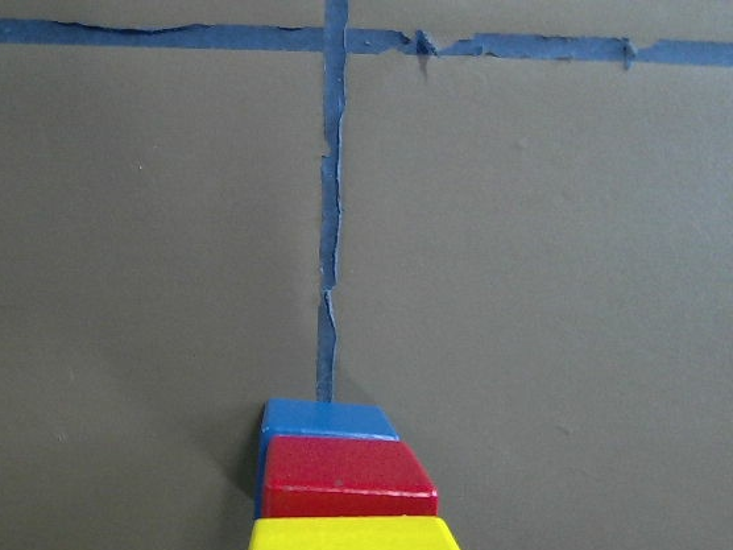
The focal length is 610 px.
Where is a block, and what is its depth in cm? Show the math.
Position in the image: (315, 475)
Endpoints: (264, 476), (429, 476)
Size in the image = 429 - 264 = 165 px
Actual size: about 5.0 cm
Distance = focal length * actual size / size in the image = 610 * 5.0 / 165 = 18.5 cm
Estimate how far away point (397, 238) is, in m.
0.27
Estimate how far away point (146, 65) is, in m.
0.26
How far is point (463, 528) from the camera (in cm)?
27.7
